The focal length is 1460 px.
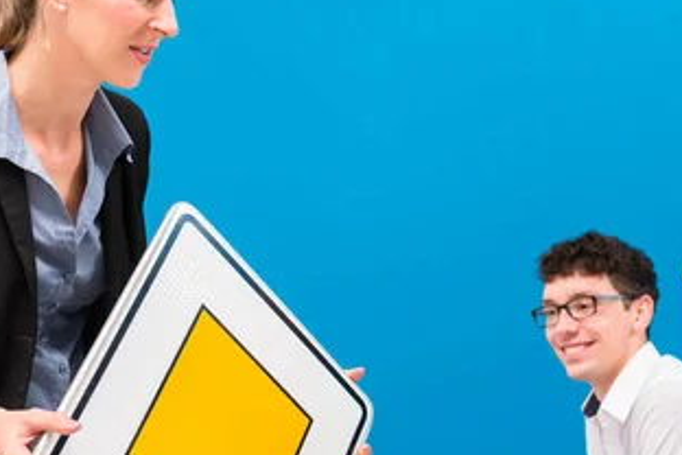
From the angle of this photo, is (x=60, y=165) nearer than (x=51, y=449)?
No

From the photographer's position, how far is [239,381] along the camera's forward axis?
1803 millimetres

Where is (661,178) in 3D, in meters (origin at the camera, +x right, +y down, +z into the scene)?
(0.68, -0.11, 3.08)

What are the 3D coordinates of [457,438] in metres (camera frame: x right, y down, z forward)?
(0.26, 0.46, 3.18)

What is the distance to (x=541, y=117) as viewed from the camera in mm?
3180

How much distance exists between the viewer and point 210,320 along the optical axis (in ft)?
5.85

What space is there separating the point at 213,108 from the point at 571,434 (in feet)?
3.68

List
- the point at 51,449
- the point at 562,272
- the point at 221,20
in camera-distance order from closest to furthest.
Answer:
the point at 51,449 → the point at 562,272 → the point at 221,20

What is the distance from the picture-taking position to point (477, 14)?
324cm

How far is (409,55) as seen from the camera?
3292 millimetres

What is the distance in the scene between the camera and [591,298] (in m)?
2.79

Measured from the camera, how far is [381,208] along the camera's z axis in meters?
3.28

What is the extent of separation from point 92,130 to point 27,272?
0.85 ft

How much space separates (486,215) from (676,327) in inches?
19.0

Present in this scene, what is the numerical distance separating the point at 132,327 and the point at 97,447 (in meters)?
0.15

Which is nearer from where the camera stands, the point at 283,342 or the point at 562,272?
the point at 283,342

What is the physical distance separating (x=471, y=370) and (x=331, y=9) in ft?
2.89

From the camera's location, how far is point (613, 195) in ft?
10.2

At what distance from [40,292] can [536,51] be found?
1.70 m

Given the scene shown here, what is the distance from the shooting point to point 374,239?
129 inches

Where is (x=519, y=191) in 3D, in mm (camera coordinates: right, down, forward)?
(389, -79, 3184)

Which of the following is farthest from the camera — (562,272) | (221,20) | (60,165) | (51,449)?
(221,20)

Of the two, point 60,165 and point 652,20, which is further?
point 652,20
